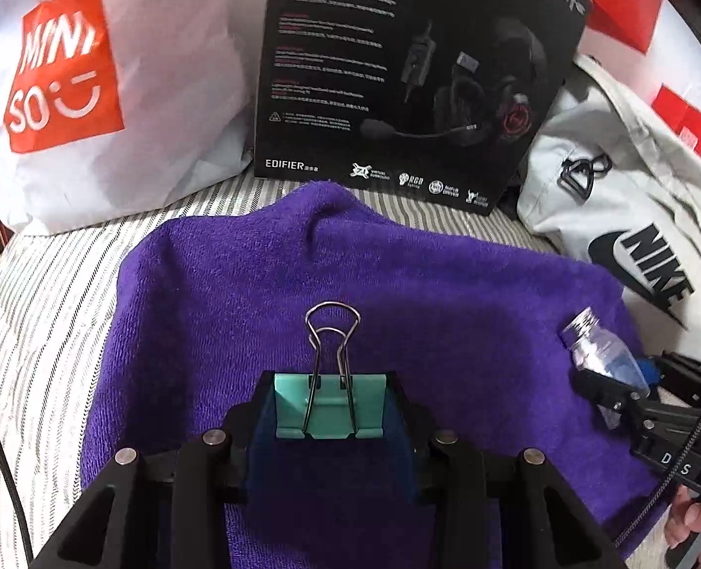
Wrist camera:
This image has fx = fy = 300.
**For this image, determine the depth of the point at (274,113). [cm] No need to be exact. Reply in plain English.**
The point at (274,113) appears at a camera distance of 18 cm.

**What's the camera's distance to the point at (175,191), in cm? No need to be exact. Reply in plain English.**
Seen from the camera, the point at (175,191) lies at a depth of 17 cm.

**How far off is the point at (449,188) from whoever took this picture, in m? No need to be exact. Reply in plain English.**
Relative to the camera, the point at (449,188) sits at a depth of 0.23 m.

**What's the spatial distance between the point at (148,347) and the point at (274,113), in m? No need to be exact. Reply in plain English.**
From the point at (148,347) to the point at (274,113) it is 0.16 m.

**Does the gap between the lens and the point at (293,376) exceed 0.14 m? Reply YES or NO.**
NO

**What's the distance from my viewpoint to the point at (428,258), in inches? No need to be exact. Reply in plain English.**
The distance from the camera to the point at (428,258) is 6 in.

